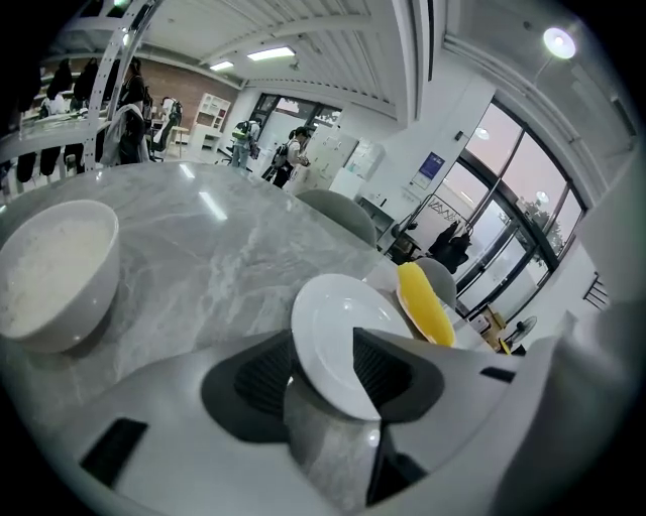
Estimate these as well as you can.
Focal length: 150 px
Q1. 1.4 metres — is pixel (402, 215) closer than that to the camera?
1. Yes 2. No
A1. 2.

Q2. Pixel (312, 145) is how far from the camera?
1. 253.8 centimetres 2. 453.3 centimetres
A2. 1.

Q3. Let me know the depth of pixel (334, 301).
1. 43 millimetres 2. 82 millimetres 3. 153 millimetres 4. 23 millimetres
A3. 3.

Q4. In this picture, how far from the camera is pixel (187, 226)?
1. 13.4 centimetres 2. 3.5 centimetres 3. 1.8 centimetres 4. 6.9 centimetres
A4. 1.

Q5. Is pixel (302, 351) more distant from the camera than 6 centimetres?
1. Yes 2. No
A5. 1.

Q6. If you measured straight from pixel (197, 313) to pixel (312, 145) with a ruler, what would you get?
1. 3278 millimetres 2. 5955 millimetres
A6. 1.

